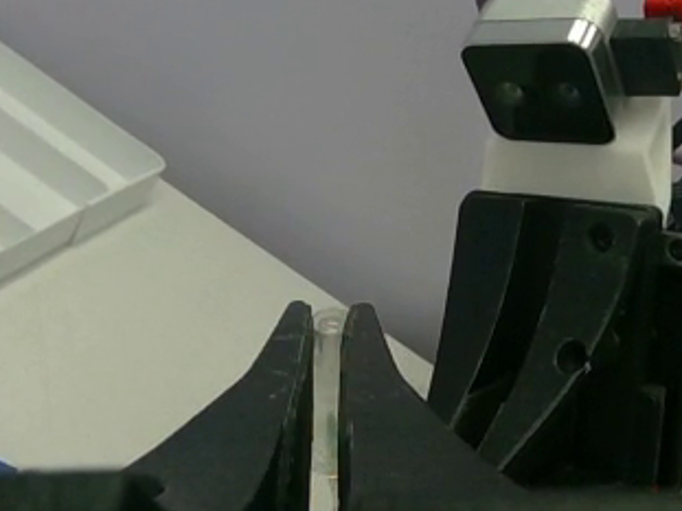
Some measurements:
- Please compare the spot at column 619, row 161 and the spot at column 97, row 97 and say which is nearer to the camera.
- The spot at column 619, row 161
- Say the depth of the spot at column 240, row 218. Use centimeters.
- 91.1 cm
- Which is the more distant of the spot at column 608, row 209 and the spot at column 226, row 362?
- The spot at column 226, row 362
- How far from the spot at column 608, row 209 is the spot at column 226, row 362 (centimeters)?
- 50.2 cm
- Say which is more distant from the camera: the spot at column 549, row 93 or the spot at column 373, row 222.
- The spot at column 373, row 222
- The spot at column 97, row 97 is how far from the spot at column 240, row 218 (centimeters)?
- 19.9 cm
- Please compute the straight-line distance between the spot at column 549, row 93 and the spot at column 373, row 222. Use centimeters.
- 62.8 cm
